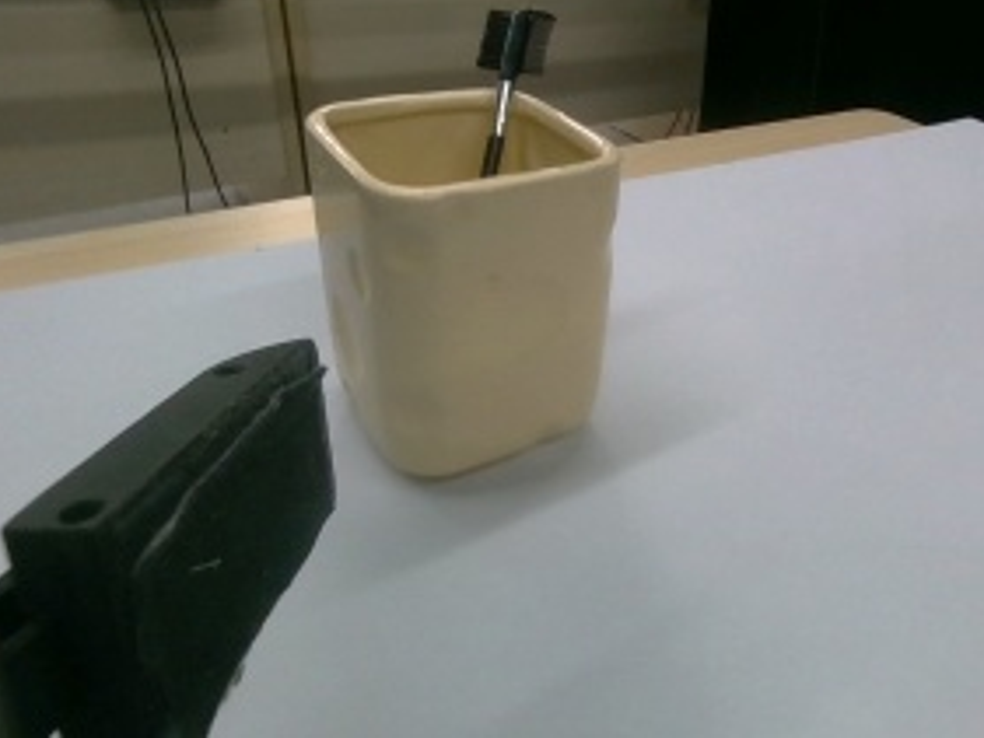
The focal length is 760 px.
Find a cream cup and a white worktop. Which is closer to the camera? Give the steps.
Cream cup: pixel (463, 281), depth ≈ 21.5 cm
White worktop: pixel (845, 407), depth ≈ 31.2 cm
Compare the depths: 21.5 < 31.2
Closer: cream cup
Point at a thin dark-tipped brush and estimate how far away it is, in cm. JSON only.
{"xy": [502, 78], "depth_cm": 27.2}
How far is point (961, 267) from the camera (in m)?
0.429
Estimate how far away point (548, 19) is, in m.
0.272
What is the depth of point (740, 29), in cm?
142.0
